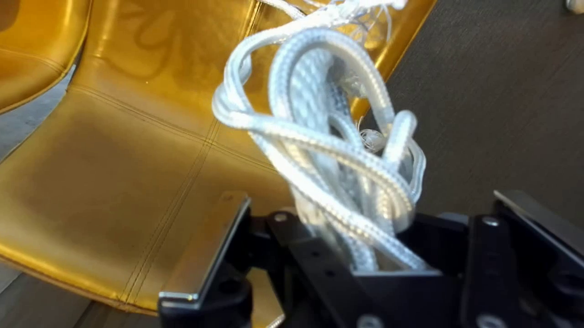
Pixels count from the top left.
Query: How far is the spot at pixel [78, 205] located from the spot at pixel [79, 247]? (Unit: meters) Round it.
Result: 0.05 m
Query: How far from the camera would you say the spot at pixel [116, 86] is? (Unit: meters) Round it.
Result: 0.49 m
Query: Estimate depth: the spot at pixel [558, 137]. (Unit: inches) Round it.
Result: 55 in
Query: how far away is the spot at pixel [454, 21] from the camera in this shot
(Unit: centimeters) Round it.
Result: 120 cm
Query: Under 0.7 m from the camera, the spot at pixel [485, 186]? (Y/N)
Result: N
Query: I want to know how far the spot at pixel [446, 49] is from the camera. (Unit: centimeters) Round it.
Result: 124 cm
